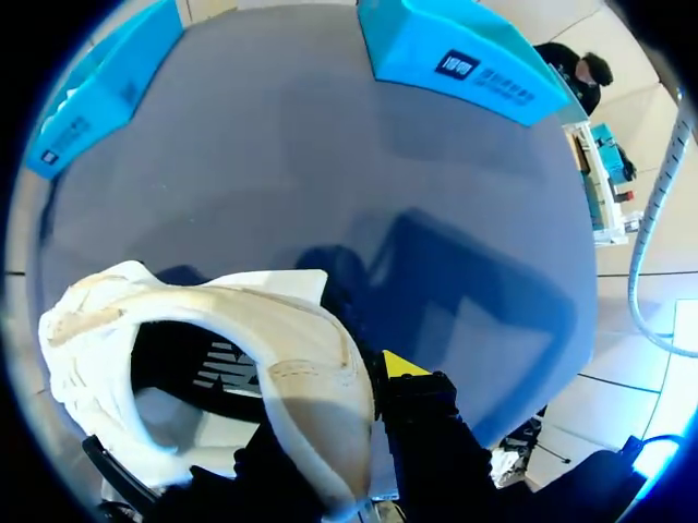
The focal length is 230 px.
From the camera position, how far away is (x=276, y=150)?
22.1cm

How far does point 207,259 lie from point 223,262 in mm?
19

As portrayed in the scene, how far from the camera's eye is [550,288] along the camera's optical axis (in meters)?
0.330

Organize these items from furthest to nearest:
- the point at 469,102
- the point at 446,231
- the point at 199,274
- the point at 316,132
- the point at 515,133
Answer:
the point at 515,133 > the point at 469,102 > the point at 446,231 > the point at 316,132 > the point at 199,274

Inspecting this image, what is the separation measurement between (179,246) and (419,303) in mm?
280

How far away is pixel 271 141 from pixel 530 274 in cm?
42.7

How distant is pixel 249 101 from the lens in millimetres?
211

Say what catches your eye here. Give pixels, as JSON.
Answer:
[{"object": "shoe", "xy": [293, 369]}]

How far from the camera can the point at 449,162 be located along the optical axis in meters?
0.276

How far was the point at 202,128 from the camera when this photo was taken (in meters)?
0.195

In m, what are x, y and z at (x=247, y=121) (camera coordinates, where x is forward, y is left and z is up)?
(0.211, 0.142, 0.179)

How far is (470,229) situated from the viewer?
0.279 metres

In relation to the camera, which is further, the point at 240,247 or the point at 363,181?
the point at 363,181

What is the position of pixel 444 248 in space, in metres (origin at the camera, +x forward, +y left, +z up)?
(0.267, -0.098, 0.023)

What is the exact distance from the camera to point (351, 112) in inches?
9.62

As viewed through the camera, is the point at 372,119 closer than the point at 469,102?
Yes

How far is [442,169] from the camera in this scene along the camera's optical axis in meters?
0.272

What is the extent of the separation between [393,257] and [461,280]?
3.89 inches
